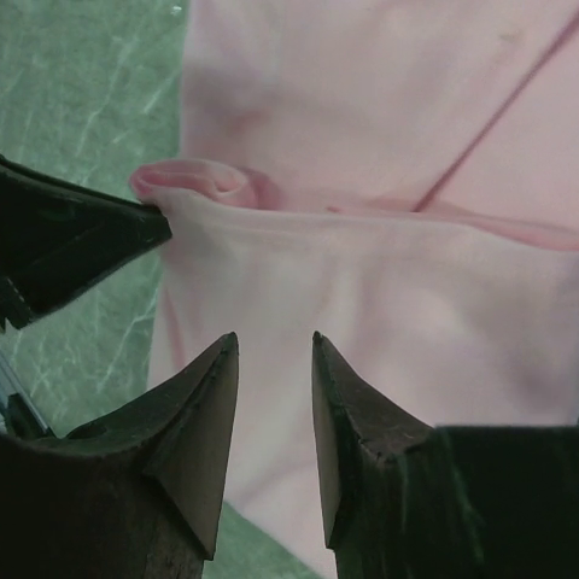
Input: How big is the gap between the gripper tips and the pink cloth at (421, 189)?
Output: Distance is 9.5 cm.
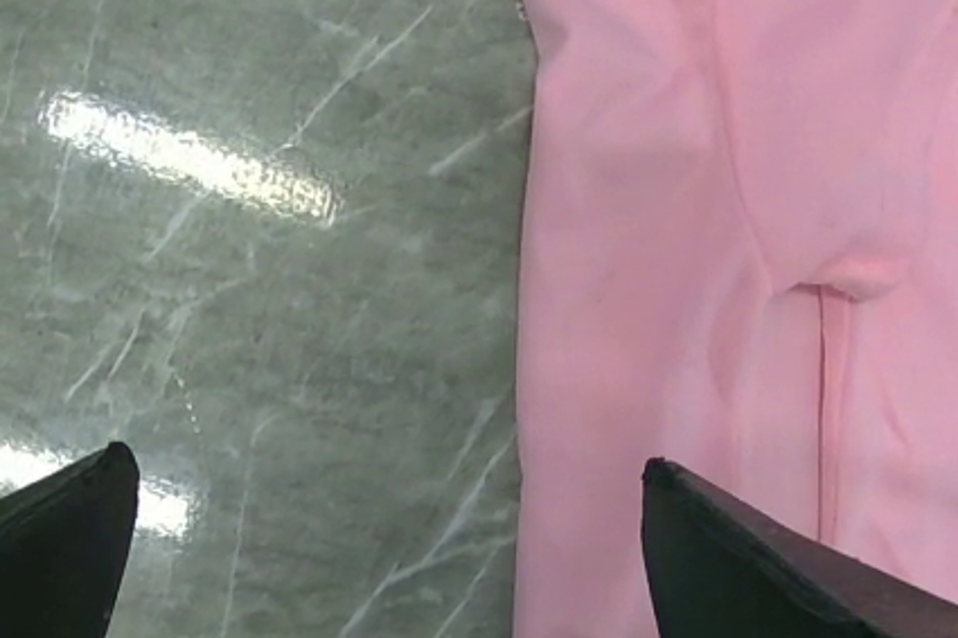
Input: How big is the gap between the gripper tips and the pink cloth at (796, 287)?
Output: Distance is 24.7 cm.
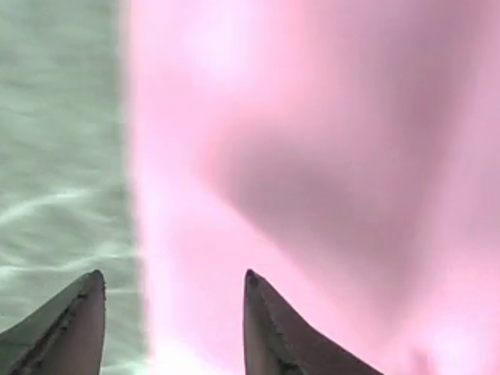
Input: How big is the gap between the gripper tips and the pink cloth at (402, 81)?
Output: Distance is 8.4 cm.
